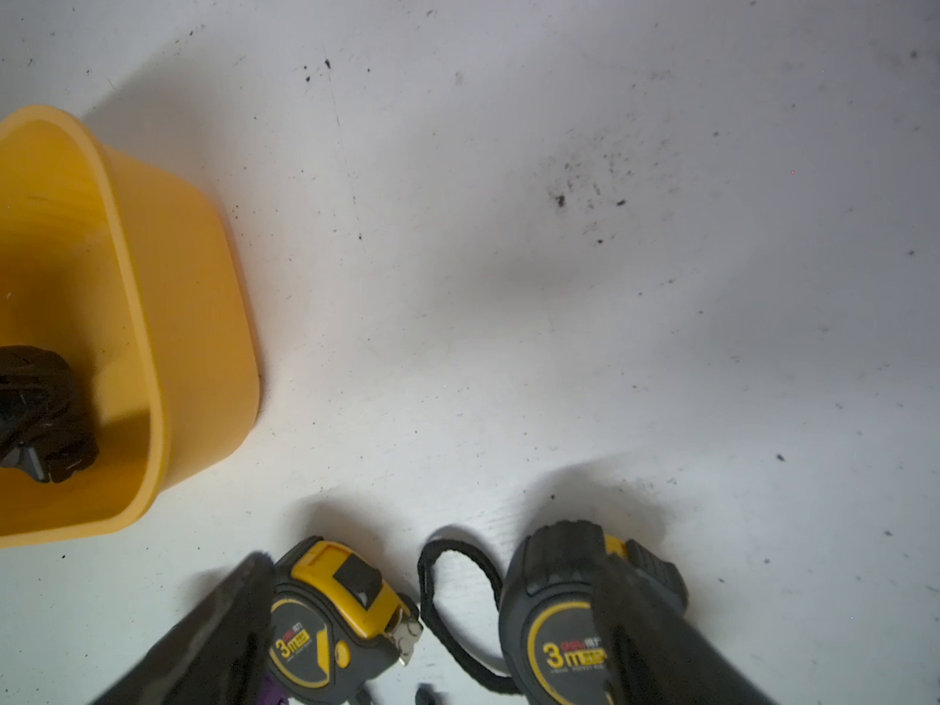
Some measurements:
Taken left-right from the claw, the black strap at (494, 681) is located 3.0 centimetres right.
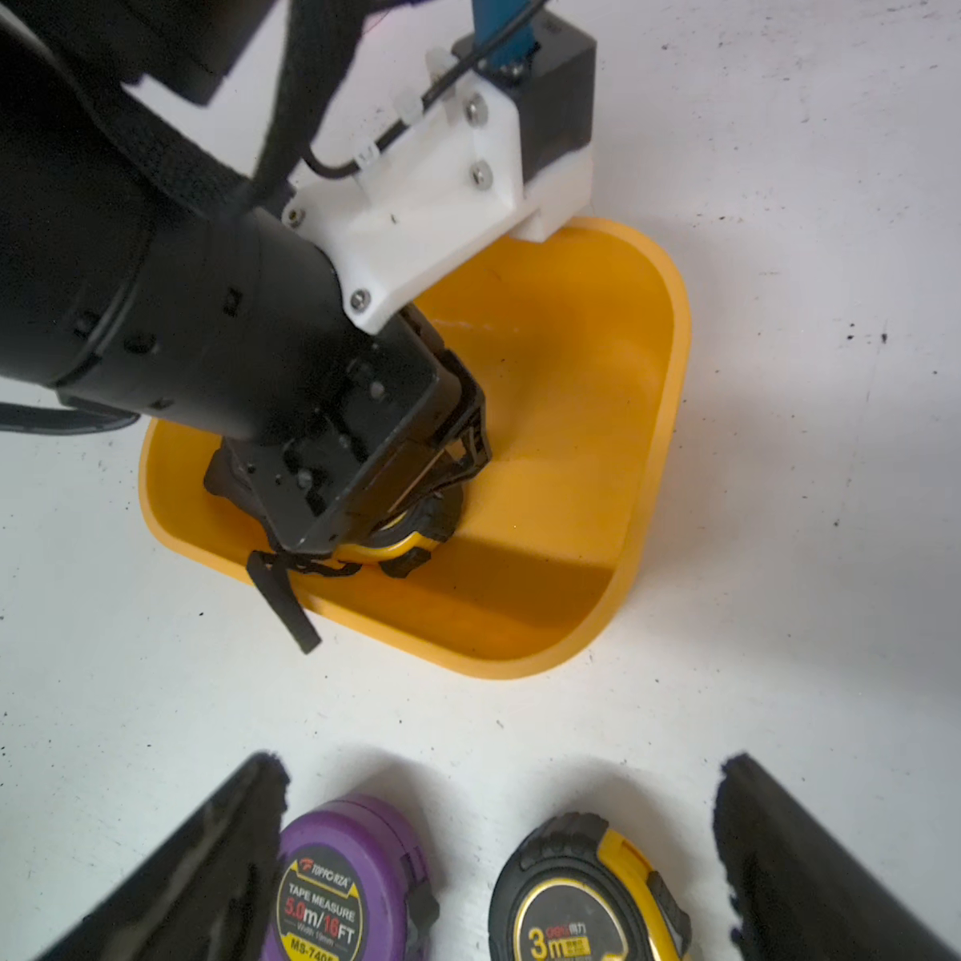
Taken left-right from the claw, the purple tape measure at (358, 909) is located 4.9 centimetres left.
